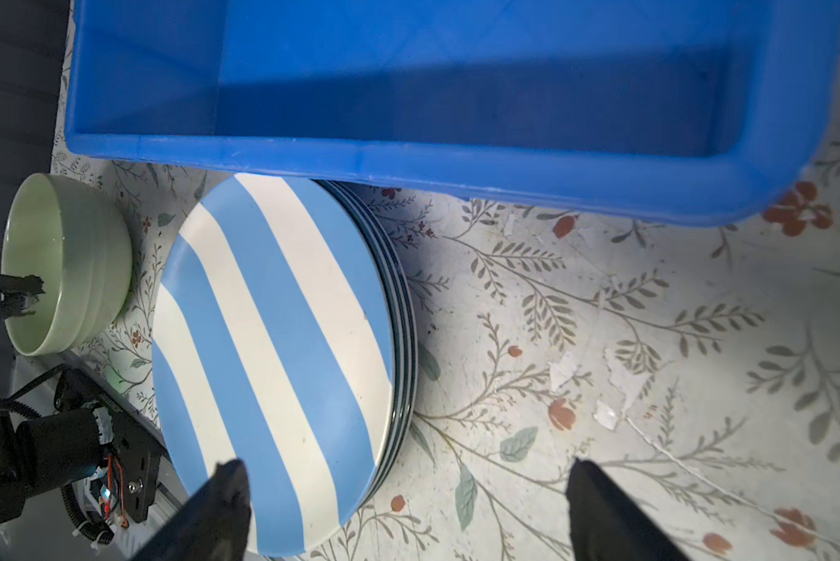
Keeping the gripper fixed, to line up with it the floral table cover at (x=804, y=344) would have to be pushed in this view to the left.
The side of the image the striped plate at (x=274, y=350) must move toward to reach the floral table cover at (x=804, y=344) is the right.
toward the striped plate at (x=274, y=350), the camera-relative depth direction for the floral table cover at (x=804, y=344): farther
